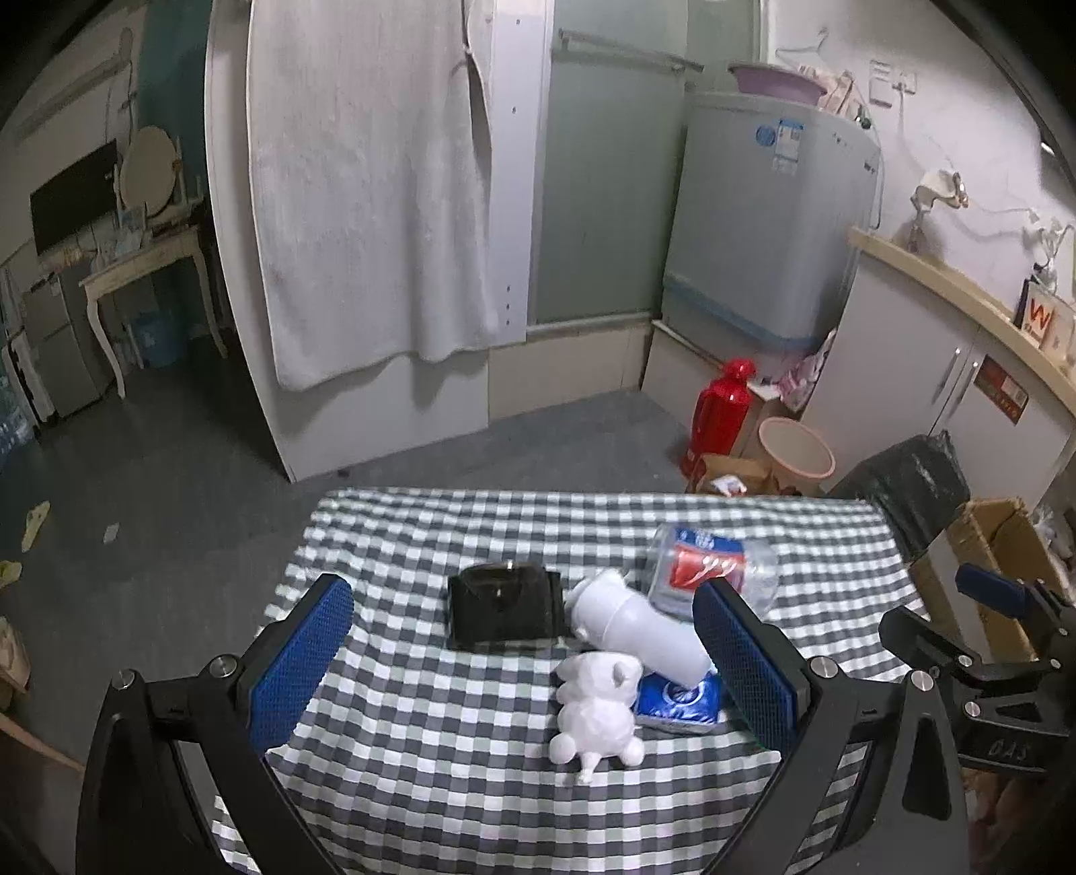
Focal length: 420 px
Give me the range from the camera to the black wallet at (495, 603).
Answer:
around 243 millimetres
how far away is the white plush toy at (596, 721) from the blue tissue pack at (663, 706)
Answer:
around 48 millimetres
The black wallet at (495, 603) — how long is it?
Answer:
around 72 millimetres
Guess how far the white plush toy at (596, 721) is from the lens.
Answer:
around 185 millimetres
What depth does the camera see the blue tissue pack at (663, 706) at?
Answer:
around 203 millimetres
